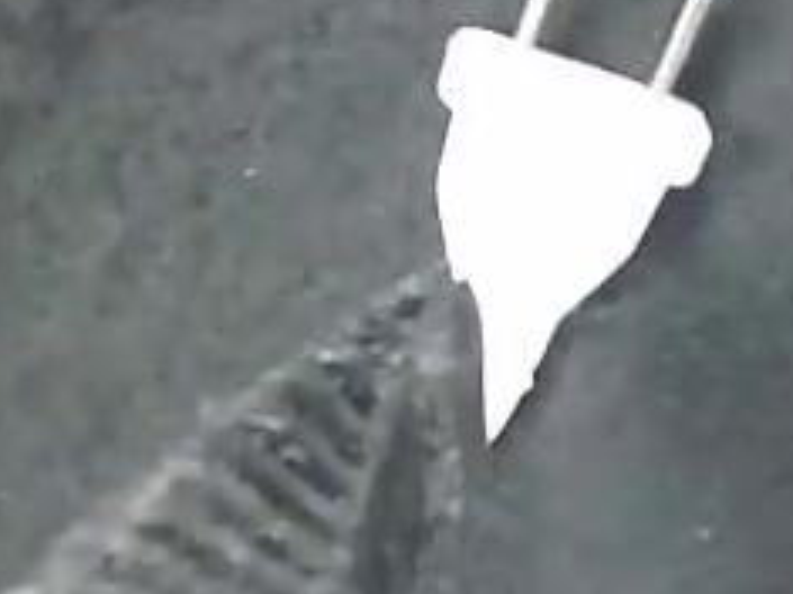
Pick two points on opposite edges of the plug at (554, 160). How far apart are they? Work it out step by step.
Actual size ≈ 2.4 cm
Endpoints: (440, 72), (646, 231)
Apparent size = √((646 - 440)² + (231 - 72)²) = 260 px
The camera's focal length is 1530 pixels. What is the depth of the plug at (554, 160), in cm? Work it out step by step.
Distance from the camera = focal length · actual size / apparent size = 1530 · 2.4 / 260 = 14.1 cm
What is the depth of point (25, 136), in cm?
14.4
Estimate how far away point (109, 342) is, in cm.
14.7
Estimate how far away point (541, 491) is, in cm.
14.9
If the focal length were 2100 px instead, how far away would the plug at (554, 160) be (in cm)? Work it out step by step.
Distance from the camera = focal length · actual size / apparent size = 2100 · 2.4 / 260 = 19.4 cm
